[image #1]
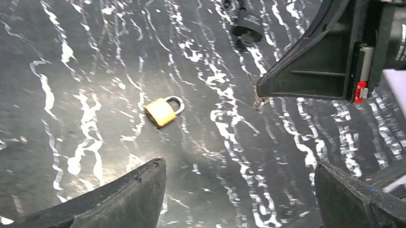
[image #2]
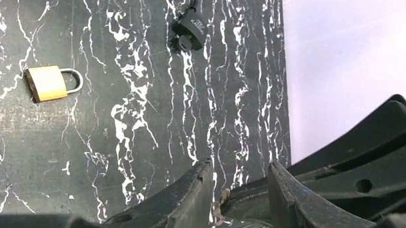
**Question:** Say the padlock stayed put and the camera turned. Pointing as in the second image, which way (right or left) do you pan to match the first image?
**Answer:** Left

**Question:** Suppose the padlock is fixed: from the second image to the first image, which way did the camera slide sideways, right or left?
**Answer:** Left

